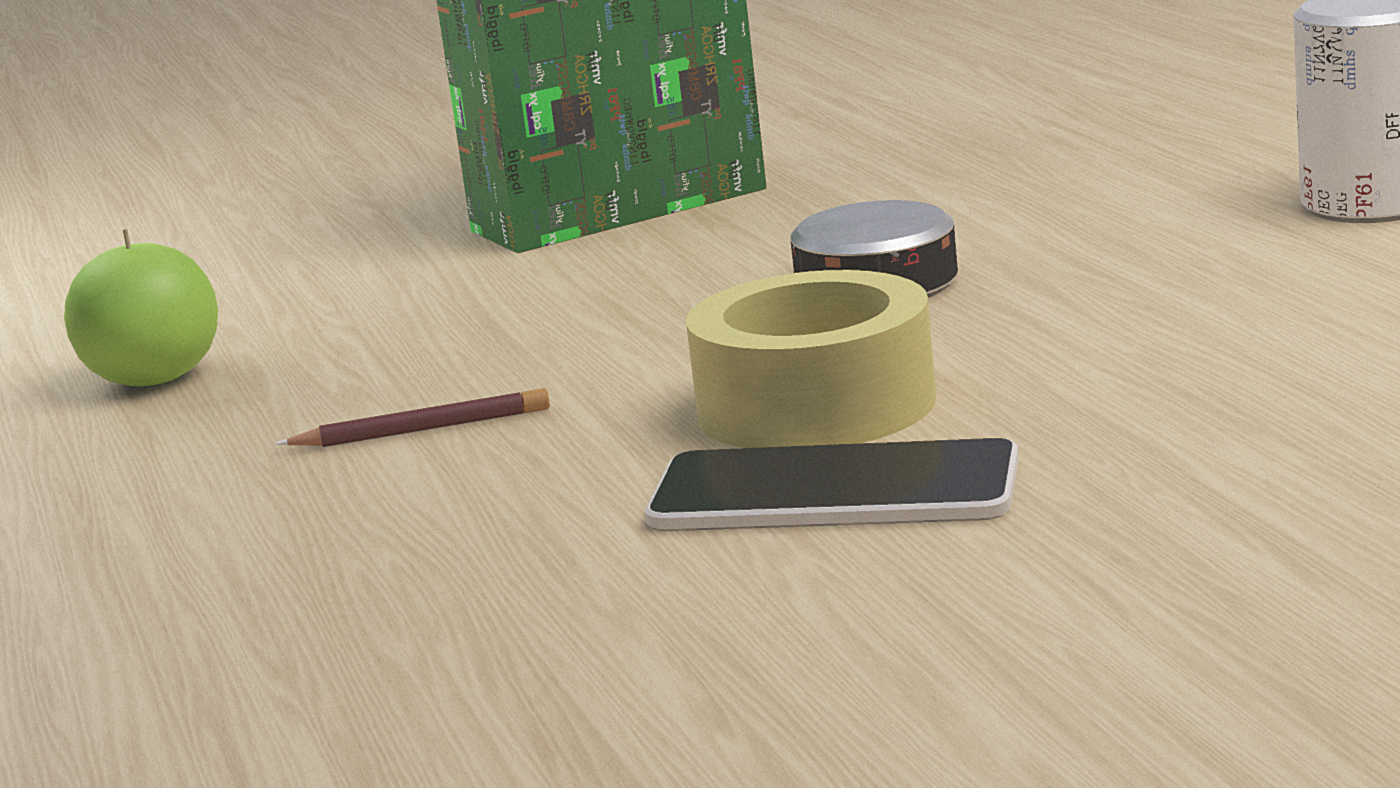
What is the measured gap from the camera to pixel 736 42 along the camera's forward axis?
59.10 inches

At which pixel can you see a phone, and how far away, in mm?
[836, 485], 1058 mm

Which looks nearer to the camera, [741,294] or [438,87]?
[741,294]

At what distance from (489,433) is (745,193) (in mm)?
389

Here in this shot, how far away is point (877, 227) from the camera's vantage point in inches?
51.57

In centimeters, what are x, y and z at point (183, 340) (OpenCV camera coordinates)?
(-26.0, -2.7, 128.7)

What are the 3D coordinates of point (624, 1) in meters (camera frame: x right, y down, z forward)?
(-0.043, -0.224, 1.459)

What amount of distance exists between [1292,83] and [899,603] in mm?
787

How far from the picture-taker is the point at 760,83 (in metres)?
1.804

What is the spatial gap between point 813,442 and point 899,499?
0.301 ft

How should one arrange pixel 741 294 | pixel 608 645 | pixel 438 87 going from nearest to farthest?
1. pixel 608 645
2. pixel 741 294
3. pixel 438 87

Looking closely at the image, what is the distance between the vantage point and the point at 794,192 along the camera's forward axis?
4.996 feet

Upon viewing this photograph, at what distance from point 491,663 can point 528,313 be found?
16.88 inches

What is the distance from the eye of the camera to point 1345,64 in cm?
131.0

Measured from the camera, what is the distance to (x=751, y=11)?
204.8 centimetres

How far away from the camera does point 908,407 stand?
3.716ft

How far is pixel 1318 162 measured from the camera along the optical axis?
1340 millimetres

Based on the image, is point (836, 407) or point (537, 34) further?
point (537, 34)
